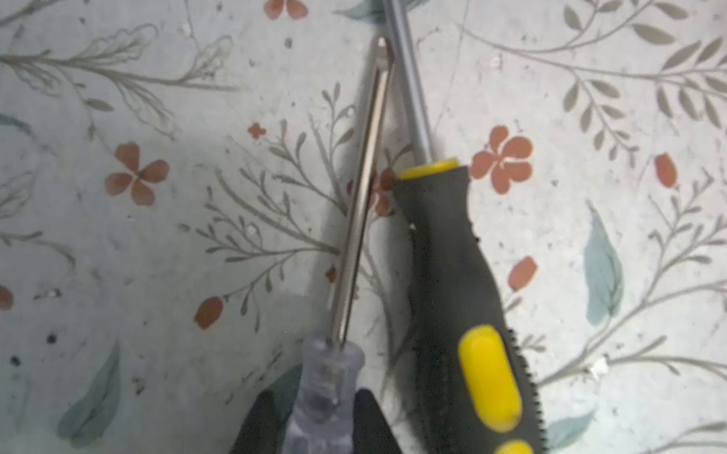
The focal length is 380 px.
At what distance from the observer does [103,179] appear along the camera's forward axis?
83 millimetres

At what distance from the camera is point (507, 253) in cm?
10.9

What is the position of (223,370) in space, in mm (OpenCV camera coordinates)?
(-36, 34, 95)

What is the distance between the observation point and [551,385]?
117 mm

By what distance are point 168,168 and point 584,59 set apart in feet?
0.367

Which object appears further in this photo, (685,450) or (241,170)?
(685,450)

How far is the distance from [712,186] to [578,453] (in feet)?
0.263

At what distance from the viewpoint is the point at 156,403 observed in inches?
3.65

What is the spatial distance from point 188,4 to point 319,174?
0.162 feet

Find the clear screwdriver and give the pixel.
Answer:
[321, 414]

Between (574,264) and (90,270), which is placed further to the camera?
(574,264)

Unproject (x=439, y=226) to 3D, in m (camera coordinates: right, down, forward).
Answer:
(0.016, 0.000, 0.087)

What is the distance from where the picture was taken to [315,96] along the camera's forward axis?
92 mm

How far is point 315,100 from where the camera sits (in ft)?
0.303

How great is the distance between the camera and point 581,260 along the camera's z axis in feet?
0.377

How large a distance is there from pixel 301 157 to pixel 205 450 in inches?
2.91

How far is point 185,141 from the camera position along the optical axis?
8.6 cm
